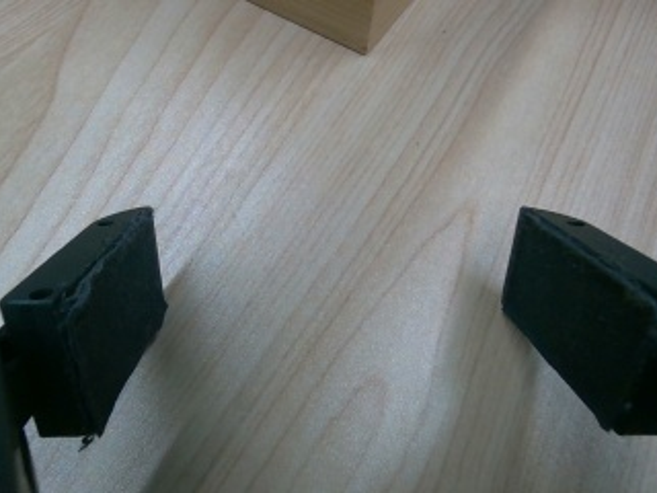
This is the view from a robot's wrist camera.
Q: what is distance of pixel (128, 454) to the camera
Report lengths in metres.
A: 0.09
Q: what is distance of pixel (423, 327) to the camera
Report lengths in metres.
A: 0.10
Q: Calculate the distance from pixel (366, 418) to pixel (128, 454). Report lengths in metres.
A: 0.05
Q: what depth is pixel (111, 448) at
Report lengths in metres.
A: 0.09
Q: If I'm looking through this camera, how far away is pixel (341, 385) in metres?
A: 0.09
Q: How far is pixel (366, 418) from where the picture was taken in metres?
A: 0.09
